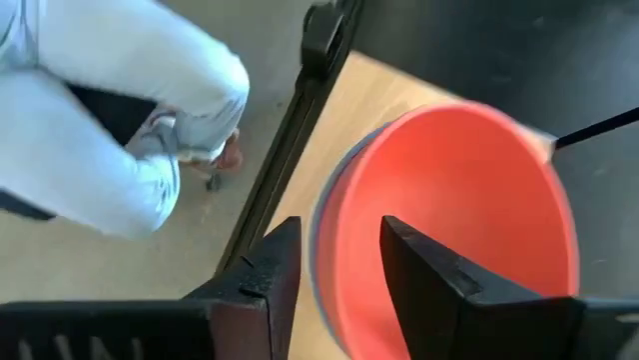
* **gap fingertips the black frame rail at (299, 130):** 22 cm
